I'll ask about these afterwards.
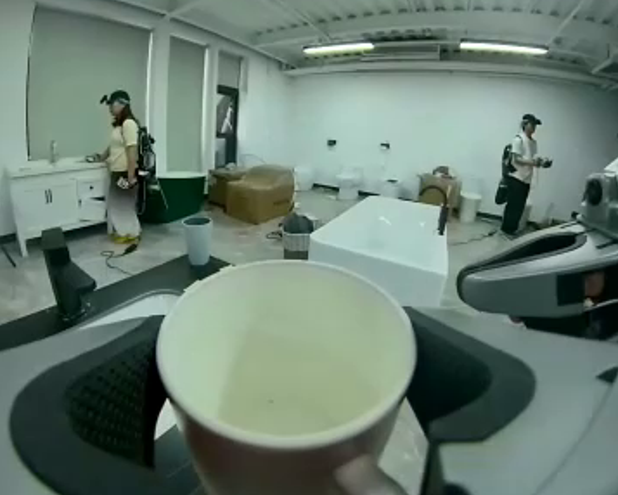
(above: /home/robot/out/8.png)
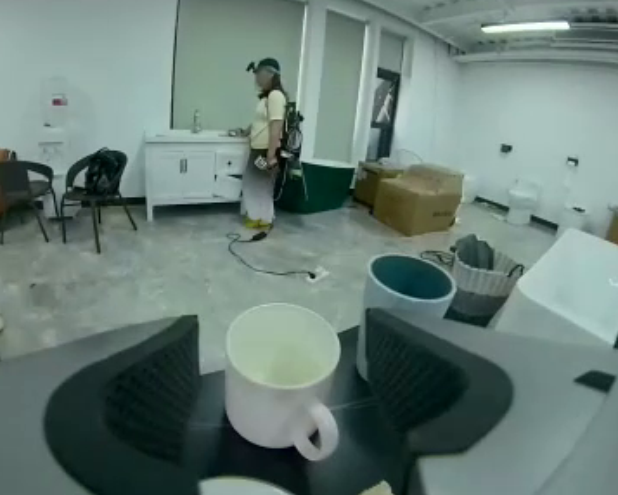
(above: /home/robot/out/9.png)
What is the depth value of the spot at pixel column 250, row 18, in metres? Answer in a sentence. The camera is 2.12 m from the spot at pixel column 250, row 18.
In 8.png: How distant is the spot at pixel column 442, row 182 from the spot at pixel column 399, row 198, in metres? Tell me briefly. ~0.82 m
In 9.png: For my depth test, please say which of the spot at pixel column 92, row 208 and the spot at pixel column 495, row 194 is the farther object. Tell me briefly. the spot at pixel column 495, row 194
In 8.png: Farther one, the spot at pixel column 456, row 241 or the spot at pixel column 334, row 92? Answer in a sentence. The spot at pixel column 334, row 92 is deeper.
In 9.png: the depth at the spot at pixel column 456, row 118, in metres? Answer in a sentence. It's about 4.17 m away.
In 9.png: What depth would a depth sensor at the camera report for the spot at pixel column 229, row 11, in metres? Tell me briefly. Maybe 1.98 m.
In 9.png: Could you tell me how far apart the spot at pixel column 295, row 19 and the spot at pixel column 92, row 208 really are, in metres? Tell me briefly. About 2.96 m, straight-line.
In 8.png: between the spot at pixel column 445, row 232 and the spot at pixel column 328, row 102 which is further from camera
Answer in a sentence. That's the spot at pixel column 328, row 102.
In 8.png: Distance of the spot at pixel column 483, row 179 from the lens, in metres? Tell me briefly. Close to 3.90 m.
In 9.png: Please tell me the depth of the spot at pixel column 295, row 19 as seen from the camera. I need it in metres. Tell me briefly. Maybe 2.36 m.
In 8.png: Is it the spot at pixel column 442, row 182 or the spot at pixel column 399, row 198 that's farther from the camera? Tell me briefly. the spot at pixel column 399, row 198
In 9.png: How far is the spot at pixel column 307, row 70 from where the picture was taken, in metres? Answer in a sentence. It's about 2.64 m away.
